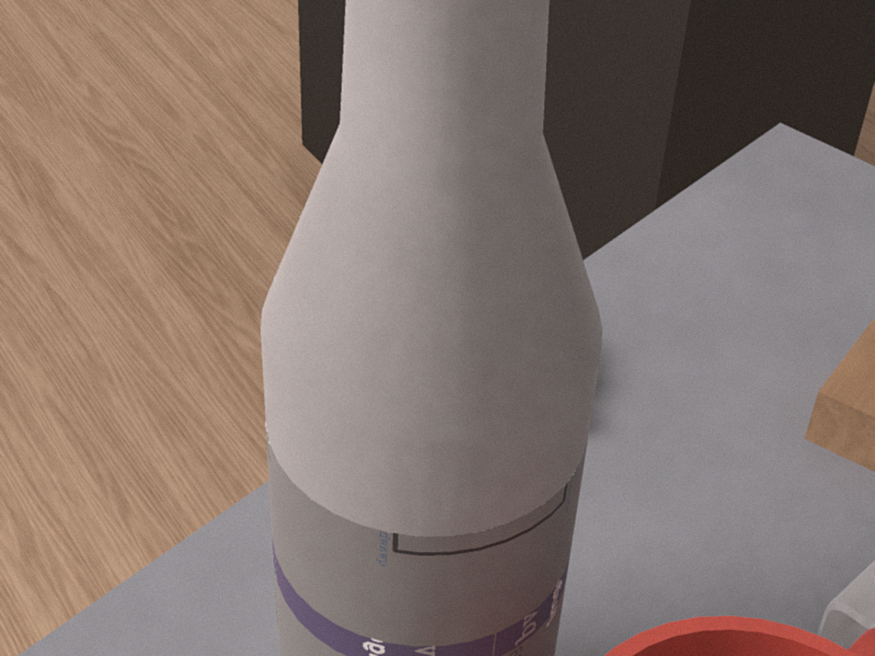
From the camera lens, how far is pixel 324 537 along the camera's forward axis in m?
0.25

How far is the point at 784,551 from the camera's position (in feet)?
1.28

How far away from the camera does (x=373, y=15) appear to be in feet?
0.65

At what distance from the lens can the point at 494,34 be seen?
195mm

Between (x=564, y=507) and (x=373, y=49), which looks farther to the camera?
(x=564, y=507)

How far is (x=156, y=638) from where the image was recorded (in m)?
0.36

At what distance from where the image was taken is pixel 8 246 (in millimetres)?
1786

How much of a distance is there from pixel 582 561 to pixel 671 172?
96.7 centimetres

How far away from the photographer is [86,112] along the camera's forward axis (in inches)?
79.87

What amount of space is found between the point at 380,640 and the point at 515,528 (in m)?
0.04

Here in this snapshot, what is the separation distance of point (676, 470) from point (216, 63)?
6.029 ft

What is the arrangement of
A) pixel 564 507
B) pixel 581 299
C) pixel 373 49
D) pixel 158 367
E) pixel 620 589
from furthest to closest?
pixel 158 367 → pixel 620 589 → pixel 564 507 → pixel 581 299 → pixel 373 49

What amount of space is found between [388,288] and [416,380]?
0.02 metres

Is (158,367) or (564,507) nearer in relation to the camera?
(564,507)

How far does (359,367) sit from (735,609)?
0.19 meters

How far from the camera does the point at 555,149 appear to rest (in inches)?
56.67

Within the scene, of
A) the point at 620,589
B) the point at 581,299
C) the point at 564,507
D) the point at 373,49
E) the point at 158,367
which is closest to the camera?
the point at 373,49

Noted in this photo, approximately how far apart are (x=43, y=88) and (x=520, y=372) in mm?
1975

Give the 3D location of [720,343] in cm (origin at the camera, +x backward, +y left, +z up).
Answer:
(-45.6, -9.2, -0.5)

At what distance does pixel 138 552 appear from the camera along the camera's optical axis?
1.42 meters

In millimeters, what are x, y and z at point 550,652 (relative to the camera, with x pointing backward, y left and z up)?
(-289, -23, -67)

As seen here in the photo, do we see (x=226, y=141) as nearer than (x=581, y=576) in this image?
No

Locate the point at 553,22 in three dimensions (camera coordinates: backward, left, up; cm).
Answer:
(-136.6, -11.3, 29.8)
